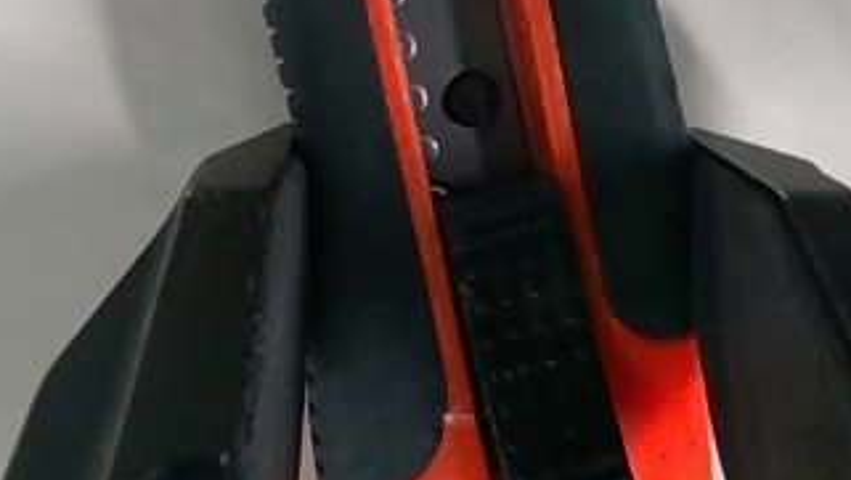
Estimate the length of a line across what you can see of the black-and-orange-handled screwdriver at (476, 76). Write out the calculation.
Actual size ≈ 3.5 cm
Opposite edges: (291, 104), (666, 48)
Apparent size = √((666 - 291)² + (104 - 48)²) = 379 px
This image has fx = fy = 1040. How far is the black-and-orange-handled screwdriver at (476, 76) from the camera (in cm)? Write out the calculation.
Depth = focal length · actual size / apparent size = 1040 · 3.5 / 379 = 9.6 cm
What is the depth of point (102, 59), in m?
0.095
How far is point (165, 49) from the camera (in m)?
0.094
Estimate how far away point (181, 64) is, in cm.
9.3
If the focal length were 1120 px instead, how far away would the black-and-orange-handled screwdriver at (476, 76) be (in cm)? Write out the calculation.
Depth = focal length · actual size / apparent size = 1120 · 3.5 / 379 = 10.3 cm
